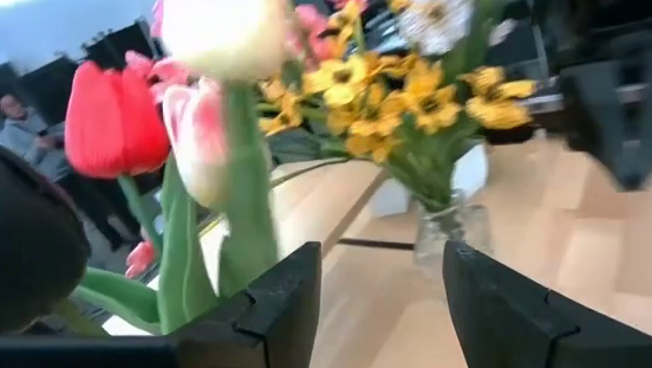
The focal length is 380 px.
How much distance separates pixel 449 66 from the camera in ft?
0.729

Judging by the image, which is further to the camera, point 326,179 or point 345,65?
point 326,179

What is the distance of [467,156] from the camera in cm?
50.9

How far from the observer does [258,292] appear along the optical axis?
0.241 ft

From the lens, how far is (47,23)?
3.627 m

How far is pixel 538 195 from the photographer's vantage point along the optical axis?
483 millimetres

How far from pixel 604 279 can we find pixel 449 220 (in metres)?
0.163

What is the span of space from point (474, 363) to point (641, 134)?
17.7 centimetres

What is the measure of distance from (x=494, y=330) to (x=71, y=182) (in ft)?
12.135

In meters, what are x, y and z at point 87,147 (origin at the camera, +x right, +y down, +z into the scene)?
(-0.084, -0.013, 0.140)

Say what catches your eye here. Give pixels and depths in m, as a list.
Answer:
- red tulip (112, 120): 0.141 m

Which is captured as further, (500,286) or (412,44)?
(412,44)

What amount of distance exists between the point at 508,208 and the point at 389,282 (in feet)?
0.607

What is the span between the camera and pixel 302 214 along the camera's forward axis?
1.289 feet

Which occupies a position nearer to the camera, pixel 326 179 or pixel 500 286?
pixel 500 286

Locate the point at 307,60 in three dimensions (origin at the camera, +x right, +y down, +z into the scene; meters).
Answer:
(-0.012, -0.082, 0.259)

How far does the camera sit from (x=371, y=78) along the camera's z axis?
0.226 metres

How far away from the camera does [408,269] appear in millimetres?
480
